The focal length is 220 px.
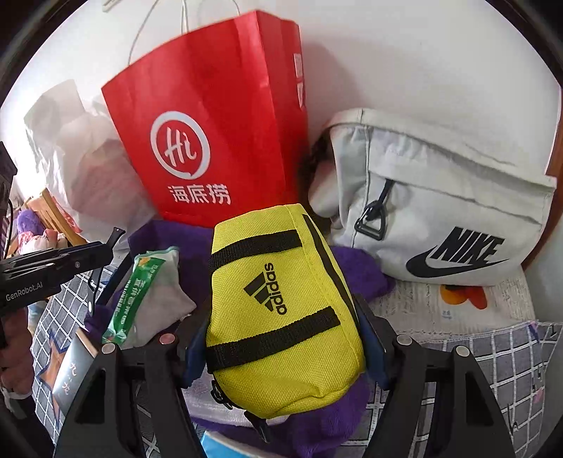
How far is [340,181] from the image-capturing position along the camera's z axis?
0.679 feet

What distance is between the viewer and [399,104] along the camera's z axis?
0.705ft

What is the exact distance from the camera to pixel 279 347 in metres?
0.081

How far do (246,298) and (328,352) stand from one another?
0.142ft

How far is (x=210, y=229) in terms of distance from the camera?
0.922ft

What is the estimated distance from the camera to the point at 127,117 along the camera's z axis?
0.176 metres

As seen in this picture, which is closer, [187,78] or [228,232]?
[228,232]

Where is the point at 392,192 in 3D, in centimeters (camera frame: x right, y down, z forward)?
(9.9, -4.4, 18.2)

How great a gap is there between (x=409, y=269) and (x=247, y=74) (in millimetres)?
245

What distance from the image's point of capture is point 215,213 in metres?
0.261

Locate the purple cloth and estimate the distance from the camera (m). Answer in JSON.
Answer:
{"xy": [355, 268], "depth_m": 0.215}

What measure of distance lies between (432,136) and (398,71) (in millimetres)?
127

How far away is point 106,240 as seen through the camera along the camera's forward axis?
0.931 ft

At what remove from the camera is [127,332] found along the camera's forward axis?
165 millimetres

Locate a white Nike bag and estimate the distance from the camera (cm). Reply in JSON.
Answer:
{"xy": [440, 211], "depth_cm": 16.3}

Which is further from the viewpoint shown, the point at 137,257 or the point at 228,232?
the point at 137,257

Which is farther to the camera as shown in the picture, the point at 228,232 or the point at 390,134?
the point at 390,134

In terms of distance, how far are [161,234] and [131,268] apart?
7.4 cm

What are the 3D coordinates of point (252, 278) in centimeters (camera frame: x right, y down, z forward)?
(-1.6, 1.8, 10.0)
